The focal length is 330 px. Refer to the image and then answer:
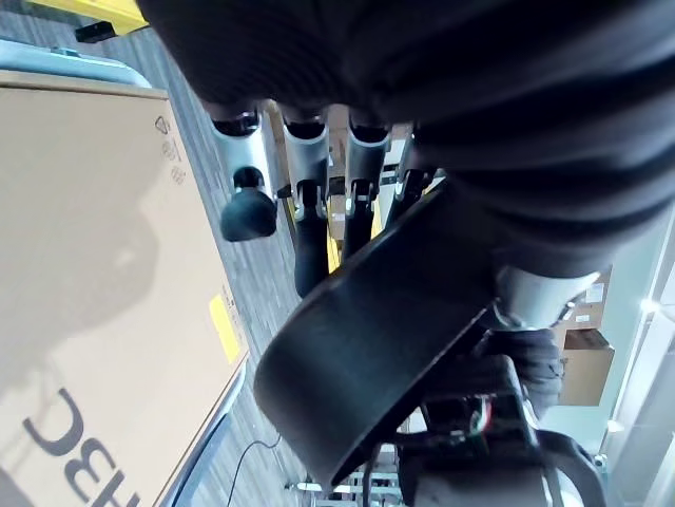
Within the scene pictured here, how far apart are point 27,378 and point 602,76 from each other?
1.107 feet

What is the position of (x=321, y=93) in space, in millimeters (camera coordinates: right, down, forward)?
(-5, -41, 75)

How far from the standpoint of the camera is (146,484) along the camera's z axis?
32.2 centimetres

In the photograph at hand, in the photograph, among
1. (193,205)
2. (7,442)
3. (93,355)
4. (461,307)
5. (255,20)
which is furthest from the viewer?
(193,205)

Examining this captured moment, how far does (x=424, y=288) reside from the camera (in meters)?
0.104

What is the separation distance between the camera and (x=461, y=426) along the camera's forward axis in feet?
0.494

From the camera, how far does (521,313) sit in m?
0.103

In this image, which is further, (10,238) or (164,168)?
(164,168)

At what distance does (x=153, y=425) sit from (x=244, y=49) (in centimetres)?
37.8

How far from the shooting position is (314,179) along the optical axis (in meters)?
0.148

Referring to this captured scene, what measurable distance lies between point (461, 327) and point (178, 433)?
0.382 m

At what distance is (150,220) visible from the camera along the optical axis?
1.150 ft

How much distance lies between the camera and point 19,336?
228mm

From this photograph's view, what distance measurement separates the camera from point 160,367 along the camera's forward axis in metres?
0.349

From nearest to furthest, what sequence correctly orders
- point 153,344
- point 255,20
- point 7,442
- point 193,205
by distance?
point 255,20 → point 7,442 → point 153,344 → point 193,205

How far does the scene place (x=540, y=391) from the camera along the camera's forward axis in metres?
0.186

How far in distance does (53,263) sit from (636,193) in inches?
13.43

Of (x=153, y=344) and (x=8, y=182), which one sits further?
(x=153, y=344)

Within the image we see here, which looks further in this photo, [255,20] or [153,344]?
[153,344]

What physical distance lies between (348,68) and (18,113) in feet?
1.009

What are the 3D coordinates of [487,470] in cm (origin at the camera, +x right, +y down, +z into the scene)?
(6.2, 8.6, 14.3)

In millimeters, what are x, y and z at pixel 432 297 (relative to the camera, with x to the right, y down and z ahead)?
(28, 8, 104)
